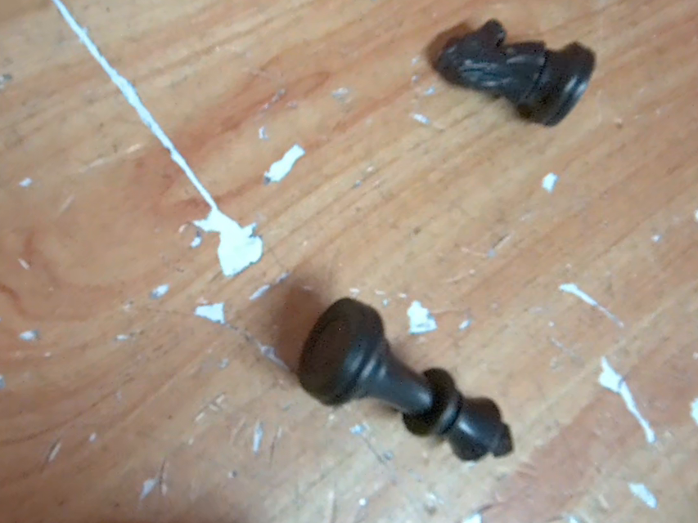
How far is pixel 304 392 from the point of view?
10.9cm

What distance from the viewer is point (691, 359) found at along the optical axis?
0.157 m

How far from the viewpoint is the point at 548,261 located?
0.472ft

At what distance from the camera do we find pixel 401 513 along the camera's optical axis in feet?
0.370

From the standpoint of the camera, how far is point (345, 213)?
0.122m

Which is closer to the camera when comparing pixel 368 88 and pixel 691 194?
pixel 368 88

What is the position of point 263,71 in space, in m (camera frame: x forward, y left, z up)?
(0.121, 0.019, 0.038)

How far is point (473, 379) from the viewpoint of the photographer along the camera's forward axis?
0.418 ft

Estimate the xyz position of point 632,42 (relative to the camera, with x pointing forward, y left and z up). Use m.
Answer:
(0.174, -0.073, 0.055)

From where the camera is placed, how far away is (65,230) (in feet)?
0.310

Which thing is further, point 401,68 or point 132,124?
point 401,68

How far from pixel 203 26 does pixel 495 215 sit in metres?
0.077

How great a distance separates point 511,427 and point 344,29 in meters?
0.092

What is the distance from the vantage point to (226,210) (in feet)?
0.361

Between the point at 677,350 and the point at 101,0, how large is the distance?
0.155 metres

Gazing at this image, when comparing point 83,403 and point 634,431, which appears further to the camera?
point 634,431

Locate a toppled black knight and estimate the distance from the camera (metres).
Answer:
(511,69), 0.140 metres
